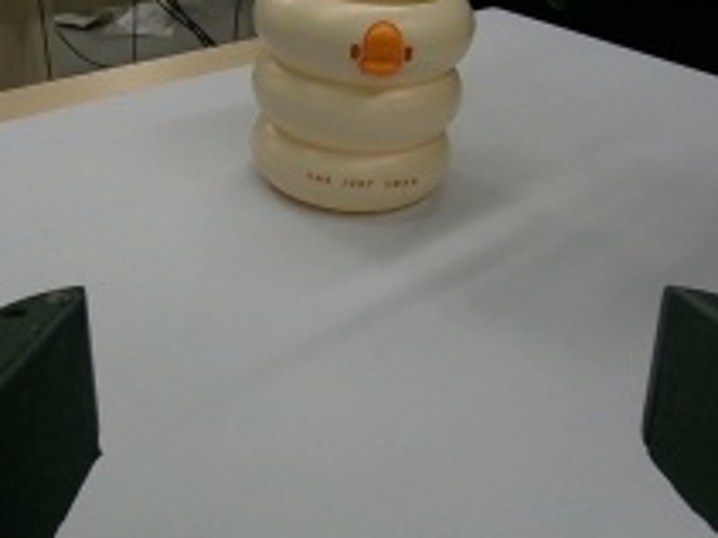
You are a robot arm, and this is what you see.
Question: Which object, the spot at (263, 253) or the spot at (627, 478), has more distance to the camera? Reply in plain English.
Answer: The spot at (263, 253), it's more distant.

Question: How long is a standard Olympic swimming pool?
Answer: A standard Olympic swimming pool is 50 metres long.

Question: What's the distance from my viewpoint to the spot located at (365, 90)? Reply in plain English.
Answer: 329 mm.

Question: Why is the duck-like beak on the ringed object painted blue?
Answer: The beak-like part is actually orange, not blue.

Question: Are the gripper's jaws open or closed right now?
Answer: The gripper is open, with a wide gap between its two jaws.

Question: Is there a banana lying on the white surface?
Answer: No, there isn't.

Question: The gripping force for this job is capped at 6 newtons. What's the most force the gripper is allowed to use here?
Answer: 6 newtons

